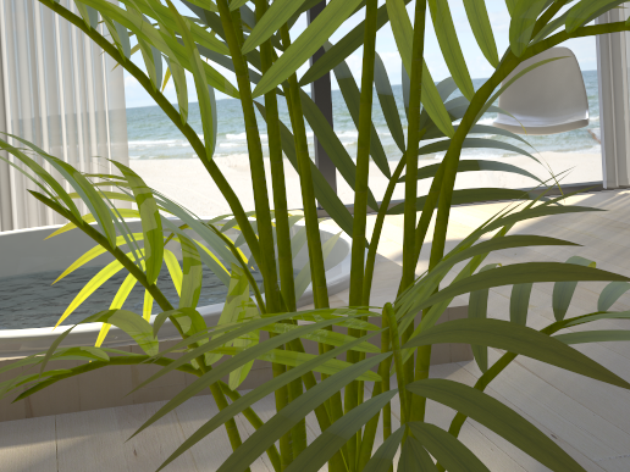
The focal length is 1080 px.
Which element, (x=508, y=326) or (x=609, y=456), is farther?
(x=609, y=456)

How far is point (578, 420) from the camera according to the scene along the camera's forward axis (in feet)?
6.85

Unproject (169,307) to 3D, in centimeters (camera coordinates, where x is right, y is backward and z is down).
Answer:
(-10, -75, 5)

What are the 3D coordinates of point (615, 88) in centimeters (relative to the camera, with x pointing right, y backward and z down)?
(134, -480, -66)

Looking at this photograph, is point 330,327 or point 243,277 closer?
point 243,277

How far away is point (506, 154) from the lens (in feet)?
49.7

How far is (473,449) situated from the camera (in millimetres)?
1976

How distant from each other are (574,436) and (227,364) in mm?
1556

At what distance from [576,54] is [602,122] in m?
10.6

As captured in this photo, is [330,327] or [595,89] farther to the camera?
[595,89]

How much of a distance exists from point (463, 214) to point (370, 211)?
0.41m

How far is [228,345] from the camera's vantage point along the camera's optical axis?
2.42ft

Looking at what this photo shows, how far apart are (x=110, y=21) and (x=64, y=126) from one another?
11.8 feet

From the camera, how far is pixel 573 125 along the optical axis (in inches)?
161

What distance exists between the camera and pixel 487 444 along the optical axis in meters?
1.99

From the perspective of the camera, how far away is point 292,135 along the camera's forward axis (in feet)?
3.24

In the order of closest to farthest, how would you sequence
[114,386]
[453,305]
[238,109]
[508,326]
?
1. [508,326]
2. [114,386]
3. [453,305]
4. [238,109]

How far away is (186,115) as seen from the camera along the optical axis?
778 mm

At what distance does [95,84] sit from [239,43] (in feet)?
11.9

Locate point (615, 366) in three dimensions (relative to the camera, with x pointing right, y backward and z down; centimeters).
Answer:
(65, -240, 28)

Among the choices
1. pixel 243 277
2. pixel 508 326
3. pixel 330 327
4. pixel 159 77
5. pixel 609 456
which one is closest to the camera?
pixel 508 326

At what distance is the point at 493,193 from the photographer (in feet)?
3.22

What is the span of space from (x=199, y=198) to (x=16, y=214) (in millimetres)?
10657
